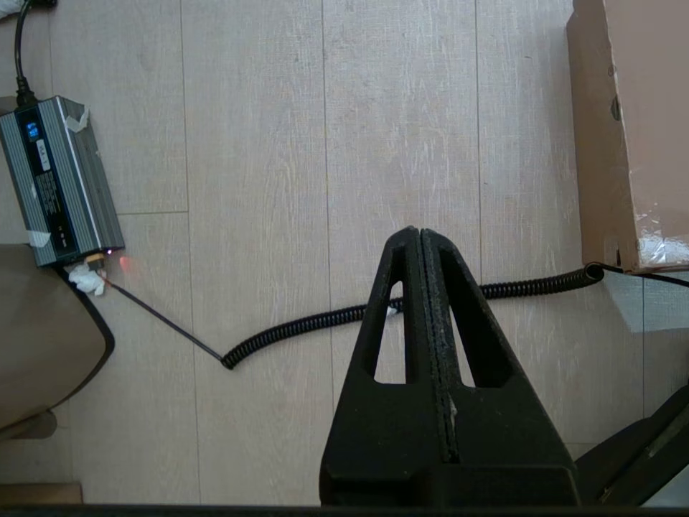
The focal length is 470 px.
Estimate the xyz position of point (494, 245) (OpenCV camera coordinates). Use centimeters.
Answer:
(20.6, -1.8, 61.9)

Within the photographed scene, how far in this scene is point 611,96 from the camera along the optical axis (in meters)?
0.463

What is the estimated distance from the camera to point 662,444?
37.5 centimetres

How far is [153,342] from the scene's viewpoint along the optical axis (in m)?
0.726

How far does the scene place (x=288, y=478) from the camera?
691 mm

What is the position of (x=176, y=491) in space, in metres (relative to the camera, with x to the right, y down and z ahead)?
(-0.258, 0.362, 0.730)

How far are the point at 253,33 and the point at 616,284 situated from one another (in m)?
0.609

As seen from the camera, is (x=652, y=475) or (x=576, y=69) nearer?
(x=652, y=475)

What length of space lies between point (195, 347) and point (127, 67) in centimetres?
42.4

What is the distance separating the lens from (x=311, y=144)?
26.06 inches

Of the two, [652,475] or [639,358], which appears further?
[639,358]

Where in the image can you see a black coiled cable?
[352, 315]

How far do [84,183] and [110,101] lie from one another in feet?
0.443

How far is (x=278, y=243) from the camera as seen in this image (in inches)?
26.66

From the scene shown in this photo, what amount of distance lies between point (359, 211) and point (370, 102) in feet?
0.498

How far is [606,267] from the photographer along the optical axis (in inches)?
19.96

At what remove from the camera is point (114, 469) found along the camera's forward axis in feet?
2.459
